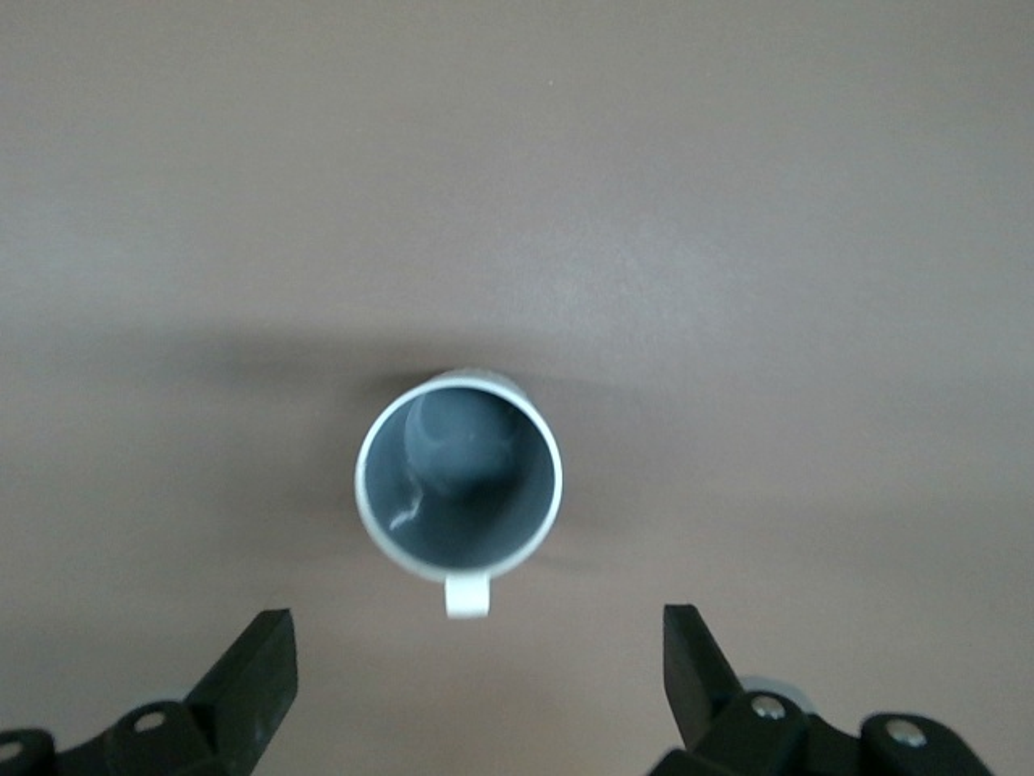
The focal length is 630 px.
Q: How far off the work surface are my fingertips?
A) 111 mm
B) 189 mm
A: B
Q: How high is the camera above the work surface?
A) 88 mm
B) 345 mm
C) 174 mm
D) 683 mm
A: B
